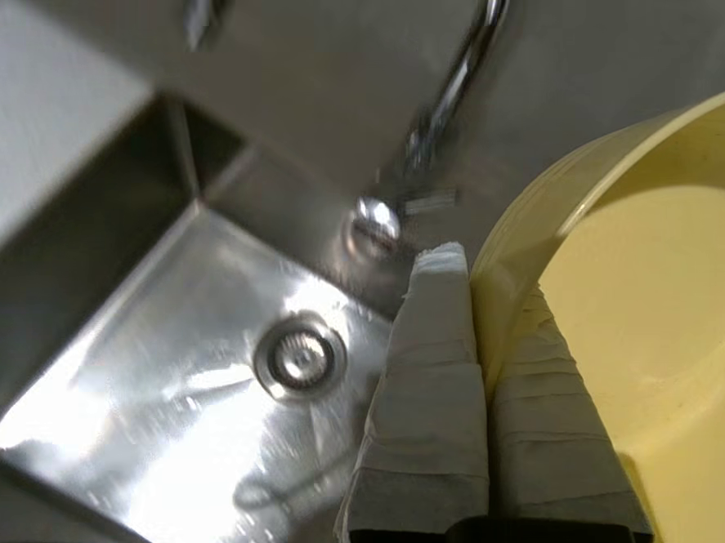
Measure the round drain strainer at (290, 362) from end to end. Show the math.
Real size ≈ 11.7 cm
Edges: (258, 378), (339, 338)
Apparent size = √((339 - 258)² + (378 - 338)²) = 90 px
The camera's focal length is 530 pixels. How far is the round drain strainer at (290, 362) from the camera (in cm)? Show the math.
Distance from the camera = focal length × real size / apparent size = 530 × 11.7 / 90 = 68.9 cm
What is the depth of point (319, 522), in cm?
64.3
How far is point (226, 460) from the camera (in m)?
0.638
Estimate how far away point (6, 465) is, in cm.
57.3
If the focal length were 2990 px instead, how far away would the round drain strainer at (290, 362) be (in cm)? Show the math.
Distance from the camera = focal length × real size / apparent size = 2990 × 11.7 / 90 = 388.7 cm
